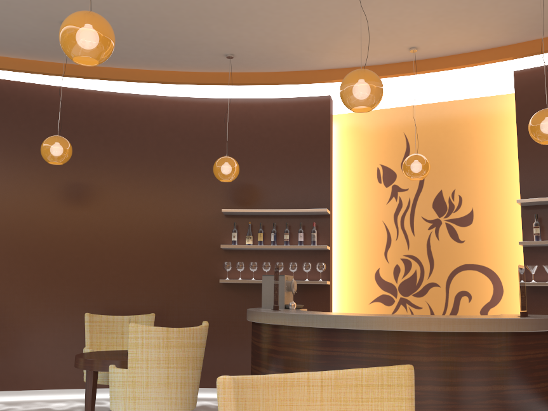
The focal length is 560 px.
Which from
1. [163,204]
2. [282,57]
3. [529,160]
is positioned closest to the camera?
[529,160]

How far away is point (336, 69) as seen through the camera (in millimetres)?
6922

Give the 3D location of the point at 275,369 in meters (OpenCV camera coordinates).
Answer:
(0.01, 1.35, 4.65)

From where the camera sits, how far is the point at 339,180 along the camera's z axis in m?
7.89

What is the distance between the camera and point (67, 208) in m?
6.96

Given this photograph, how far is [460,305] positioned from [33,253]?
206 inches

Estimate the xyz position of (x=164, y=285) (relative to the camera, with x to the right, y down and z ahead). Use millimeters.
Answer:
(-1365, 1000, 7054)

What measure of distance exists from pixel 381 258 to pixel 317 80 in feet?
8.11

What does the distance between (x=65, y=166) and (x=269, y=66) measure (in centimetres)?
282

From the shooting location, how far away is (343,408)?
191cm

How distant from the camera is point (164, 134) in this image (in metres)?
7.34

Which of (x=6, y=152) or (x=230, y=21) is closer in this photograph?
(x=230, y=21)

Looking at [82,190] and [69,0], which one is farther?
[82,190]

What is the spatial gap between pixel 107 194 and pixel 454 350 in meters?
4.72

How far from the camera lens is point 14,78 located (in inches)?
280

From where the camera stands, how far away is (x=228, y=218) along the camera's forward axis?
7220 mm

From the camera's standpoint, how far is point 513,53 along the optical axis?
615 centimetres

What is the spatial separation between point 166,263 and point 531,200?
4295 millimetres

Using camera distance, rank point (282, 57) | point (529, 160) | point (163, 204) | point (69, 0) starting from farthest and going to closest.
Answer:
point (163, 204) → point (282, 57) → point (529, 160) → point (69, 0)

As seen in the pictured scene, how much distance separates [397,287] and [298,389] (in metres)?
5.68

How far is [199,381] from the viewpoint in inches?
176

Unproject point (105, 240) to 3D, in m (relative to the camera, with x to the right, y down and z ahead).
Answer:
(-2.09, 0.43, 7.02)
